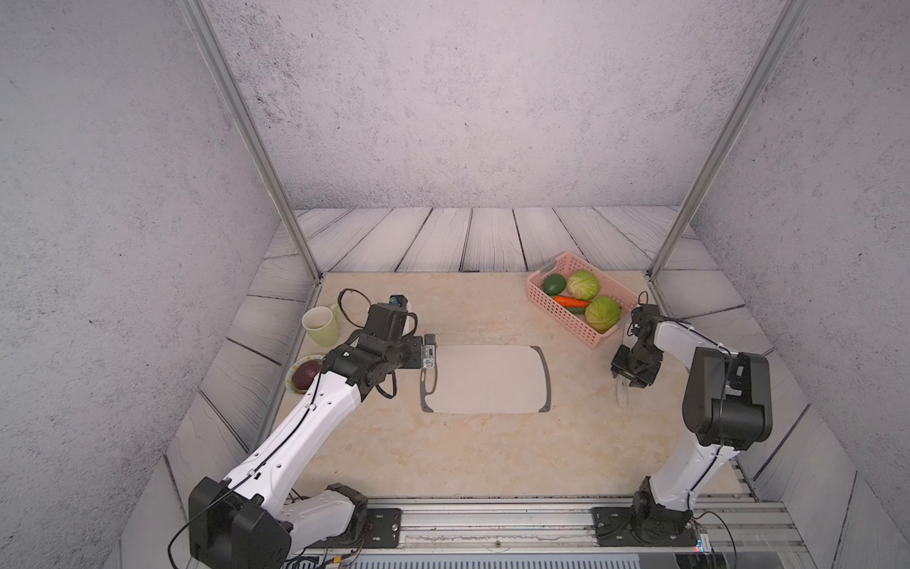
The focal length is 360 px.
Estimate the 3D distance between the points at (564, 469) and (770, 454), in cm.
46.3
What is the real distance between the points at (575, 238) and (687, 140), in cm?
39.0
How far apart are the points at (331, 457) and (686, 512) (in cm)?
73.7
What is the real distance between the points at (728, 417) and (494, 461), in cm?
50.0
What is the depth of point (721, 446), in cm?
52.7
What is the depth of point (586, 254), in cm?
122.4
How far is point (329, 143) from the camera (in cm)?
93.2
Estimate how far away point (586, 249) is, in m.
1.201
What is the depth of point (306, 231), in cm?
113.7
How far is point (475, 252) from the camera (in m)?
1.204
